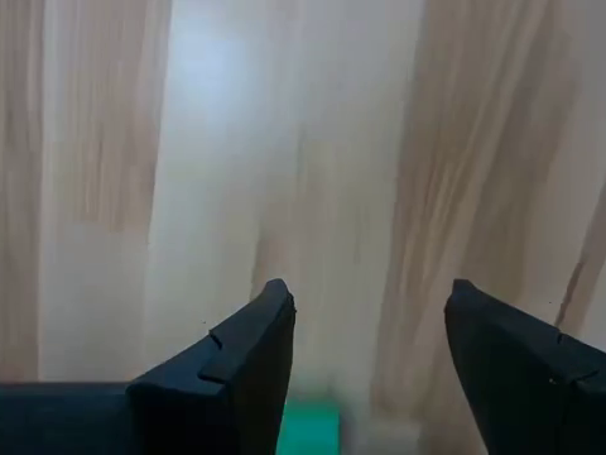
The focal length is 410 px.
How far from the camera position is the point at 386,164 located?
0.516 ft

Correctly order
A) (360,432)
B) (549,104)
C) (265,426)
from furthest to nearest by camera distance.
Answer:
(360,432) → (549,104) → (265,426)

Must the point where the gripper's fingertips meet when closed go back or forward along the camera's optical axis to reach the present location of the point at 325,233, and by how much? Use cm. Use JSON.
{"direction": "forward", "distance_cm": 5.7}

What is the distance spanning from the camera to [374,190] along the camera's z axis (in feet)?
0.525

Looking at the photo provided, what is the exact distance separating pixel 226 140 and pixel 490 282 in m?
0.122

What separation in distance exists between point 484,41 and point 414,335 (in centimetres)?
12.0

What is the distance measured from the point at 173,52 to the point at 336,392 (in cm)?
15.5

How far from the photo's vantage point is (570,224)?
16.0cm

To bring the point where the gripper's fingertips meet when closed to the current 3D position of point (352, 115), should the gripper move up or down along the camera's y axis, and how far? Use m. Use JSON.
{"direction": "up", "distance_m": 0.062}

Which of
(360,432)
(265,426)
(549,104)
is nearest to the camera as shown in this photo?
(265,426)

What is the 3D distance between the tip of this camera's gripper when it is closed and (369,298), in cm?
6.5

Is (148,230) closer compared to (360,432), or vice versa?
(148,230)

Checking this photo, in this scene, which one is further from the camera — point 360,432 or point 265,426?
point 360,432

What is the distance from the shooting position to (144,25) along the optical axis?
14.9cm

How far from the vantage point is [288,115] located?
15.4cm

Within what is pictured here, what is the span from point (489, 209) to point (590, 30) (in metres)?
0.073

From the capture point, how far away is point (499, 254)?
16.4 centimetres

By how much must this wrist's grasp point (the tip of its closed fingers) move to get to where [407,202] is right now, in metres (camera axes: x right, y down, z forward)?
(0.024, -0.030, 0.052)

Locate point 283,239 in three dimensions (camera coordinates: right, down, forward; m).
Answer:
(-0.008, 0.005, 0.167)

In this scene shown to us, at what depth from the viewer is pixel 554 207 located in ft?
0.519

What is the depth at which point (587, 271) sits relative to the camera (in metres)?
0.165

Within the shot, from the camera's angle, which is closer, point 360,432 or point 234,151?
point 234,151

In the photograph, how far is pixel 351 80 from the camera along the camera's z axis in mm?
150

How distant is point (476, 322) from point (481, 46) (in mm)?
110

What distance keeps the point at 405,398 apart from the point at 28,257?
173 mm

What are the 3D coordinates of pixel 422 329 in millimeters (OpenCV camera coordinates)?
(52, 44, 174)

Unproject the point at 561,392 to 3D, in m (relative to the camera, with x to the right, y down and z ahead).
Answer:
(0.038, 0.024, 0.057)
